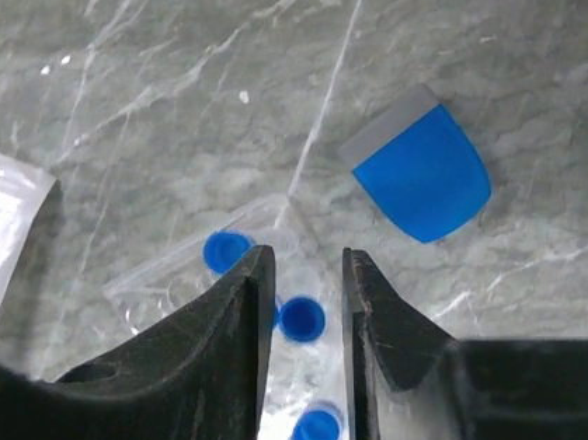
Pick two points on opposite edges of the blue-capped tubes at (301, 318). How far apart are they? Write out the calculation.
Real size: about 1.4 cm
Edges: (301, 296), (301, 344)
Size in the image = 344 - 296 = 48 px
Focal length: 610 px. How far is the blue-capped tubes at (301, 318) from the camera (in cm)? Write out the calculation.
Depth = focal length * real size / size in the image = 610 * 1.4 / 48 = 17.8 cm
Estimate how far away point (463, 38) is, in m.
0.249
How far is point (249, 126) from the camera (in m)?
0.261
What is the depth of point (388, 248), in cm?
25.4
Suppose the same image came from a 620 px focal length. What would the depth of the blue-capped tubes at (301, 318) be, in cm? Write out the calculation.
Depth = focal length * real size / size in the image = 620 * 1.4 / 48 = 18.1 cm
